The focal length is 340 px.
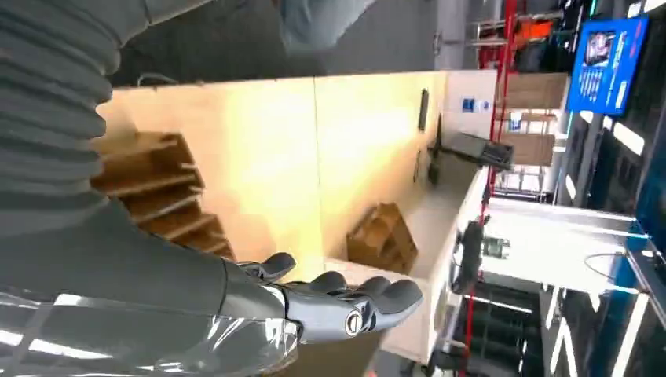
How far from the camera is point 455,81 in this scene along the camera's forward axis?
129.7cm

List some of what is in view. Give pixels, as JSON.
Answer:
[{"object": "rack", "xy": [157, 189]}]

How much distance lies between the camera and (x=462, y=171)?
1.314m

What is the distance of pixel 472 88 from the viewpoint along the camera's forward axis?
1.286 metres
